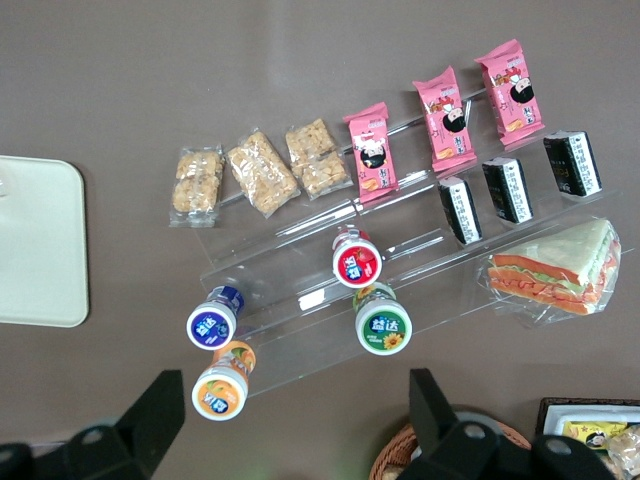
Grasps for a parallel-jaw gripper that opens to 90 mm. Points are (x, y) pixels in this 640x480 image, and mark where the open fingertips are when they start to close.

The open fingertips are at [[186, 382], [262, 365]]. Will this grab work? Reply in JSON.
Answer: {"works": true}

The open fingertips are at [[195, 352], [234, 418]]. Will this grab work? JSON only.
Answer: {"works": true}

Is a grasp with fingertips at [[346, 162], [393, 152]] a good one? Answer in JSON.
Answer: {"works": true}

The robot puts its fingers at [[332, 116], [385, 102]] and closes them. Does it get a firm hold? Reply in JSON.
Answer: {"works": false, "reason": "off_balance"}

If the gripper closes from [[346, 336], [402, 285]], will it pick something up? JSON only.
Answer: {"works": true}

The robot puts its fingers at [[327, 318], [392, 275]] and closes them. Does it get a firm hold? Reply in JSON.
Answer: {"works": false, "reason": "slips"}

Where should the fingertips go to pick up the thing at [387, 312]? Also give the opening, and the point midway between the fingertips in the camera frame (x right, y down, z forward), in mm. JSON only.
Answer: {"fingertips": [[341, 326], [409, 289]], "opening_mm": 83, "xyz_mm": [54, 72, 412]}

